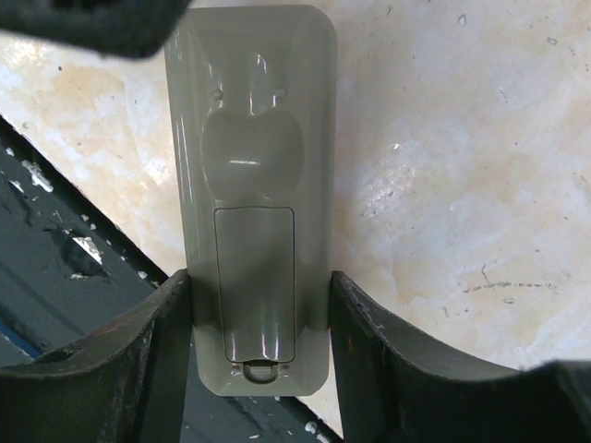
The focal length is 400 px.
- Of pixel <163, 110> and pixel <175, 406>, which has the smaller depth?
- Between pixel <163, 110> and pixel <175, 406>, the lens is nearest to pixel <175, 406>.
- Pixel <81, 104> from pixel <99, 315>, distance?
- A straight line from pixel <81, 104> to pixel <99, 315> would be 8 centimeters long.
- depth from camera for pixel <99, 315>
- In this image, the depth of pixel <99, 315> is roughly 16 centimeters.
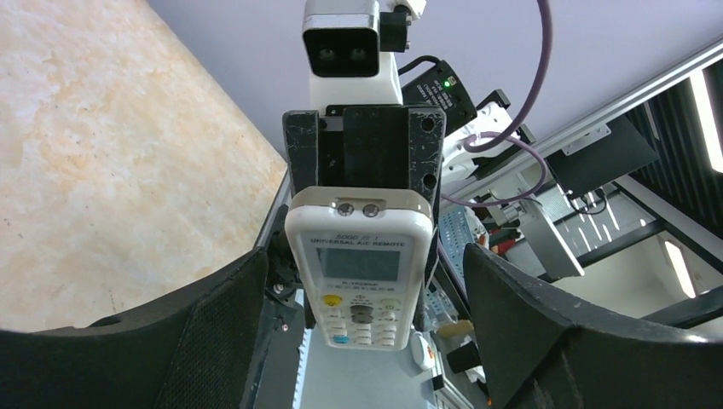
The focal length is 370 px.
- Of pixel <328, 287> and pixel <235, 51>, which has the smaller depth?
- Between pixel <328, 287> and pixel <235, 51>, the lens is nearest to pixel <328, 287>.
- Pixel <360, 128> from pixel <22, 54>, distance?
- A straight line from pixel <360, 128> to pixel <22, 54> would be 37 centimeters long.
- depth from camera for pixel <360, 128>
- In this image, the depth of pixel <360, 128> is roughly 23 centimeters.
